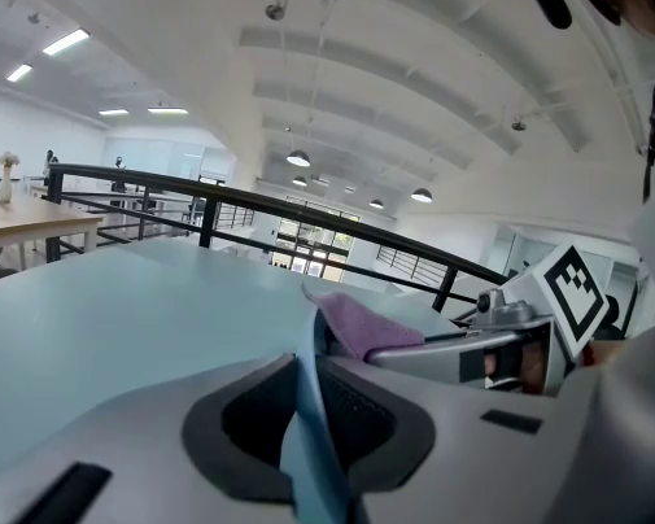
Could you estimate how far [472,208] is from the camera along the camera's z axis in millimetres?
4424

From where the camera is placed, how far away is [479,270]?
1098mm

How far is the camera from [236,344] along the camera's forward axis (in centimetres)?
27.1

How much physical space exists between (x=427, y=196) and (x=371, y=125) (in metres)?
2.047

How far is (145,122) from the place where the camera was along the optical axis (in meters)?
3.116

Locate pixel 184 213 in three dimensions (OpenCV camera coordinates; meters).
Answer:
(-2.734, -0.957, 3.139)

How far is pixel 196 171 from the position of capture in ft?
13.950

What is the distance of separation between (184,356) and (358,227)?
851 millimetres

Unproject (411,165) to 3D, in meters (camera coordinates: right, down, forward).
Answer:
(2.349, -2.622, 4.915)

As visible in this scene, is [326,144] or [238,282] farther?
[326,144]

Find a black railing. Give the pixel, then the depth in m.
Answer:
(213, 202), 0.823 m

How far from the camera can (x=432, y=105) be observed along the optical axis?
2882 mm

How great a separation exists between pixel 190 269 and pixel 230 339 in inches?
12.03

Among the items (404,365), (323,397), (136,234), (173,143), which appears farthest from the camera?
(173,143)

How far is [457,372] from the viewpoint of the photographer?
0.107 meters

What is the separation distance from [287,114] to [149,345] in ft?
17.613

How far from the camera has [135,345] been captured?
0.176 metres

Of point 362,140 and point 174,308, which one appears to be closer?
point 174,308
